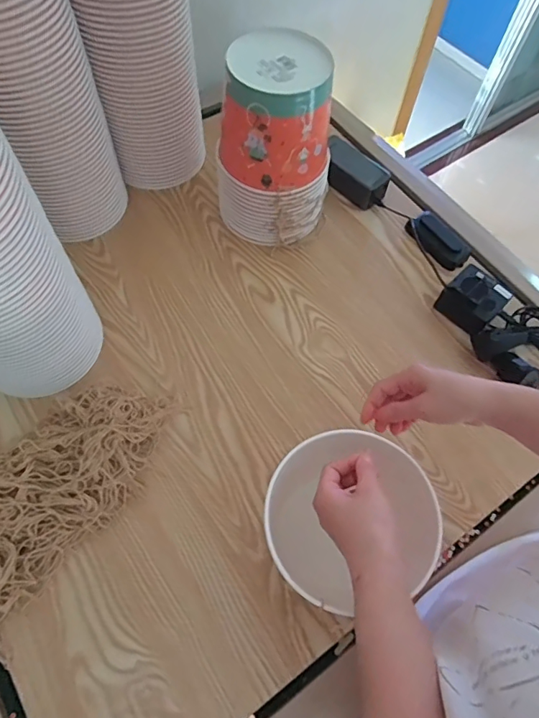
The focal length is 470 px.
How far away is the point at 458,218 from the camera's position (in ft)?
2.580

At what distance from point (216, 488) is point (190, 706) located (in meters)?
0.217

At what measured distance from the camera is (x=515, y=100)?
1.985 meters

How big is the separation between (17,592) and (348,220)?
0.677m

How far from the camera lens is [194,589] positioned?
20.44 inches

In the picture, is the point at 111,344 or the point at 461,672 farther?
the point at 111,344

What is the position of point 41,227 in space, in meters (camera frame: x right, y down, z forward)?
(-0.240, -0.138, 0.493)

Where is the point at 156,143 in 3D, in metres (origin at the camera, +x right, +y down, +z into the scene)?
(-0.176, -0.335, 0.732)

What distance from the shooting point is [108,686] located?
1.556 feet

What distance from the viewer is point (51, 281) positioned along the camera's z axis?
53.8 cm

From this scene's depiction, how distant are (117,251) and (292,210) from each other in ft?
0.907

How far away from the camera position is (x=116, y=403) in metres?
0.565

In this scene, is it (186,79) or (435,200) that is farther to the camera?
(435,200)

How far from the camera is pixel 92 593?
0.512 meters

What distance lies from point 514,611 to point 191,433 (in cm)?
39.0

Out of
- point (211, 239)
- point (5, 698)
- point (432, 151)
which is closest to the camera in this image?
point (5, 698)

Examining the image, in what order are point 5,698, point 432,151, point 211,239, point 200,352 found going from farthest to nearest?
point 432,151, point 211,239, point 200,352, point 5,698

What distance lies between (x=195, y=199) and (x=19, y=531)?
547mm

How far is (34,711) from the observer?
1.526 ft

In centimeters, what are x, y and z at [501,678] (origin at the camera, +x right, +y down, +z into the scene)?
(14.0, 19.2, 28.3)

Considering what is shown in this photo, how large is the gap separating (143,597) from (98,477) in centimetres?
14.0

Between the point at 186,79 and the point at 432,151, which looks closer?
the point at 186,79

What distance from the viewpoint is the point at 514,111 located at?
2.031m
